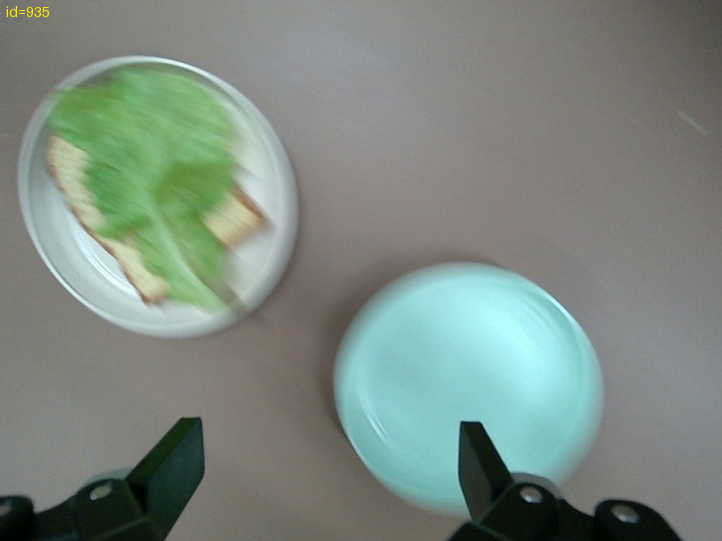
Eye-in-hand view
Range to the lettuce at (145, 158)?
about 29.4 cm
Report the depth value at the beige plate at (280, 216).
about 32.4 cm
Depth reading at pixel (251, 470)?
about 38.9 cm
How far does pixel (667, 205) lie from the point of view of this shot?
about 33.3 cm
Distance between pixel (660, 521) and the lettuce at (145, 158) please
about 31.9 cm
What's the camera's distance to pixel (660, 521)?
about 9.5 cm
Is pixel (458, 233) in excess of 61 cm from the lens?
no
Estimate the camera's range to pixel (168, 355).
about 37.1 cm
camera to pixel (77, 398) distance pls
about 38.2 cm
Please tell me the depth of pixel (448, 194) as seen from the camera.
about 33.6 cm
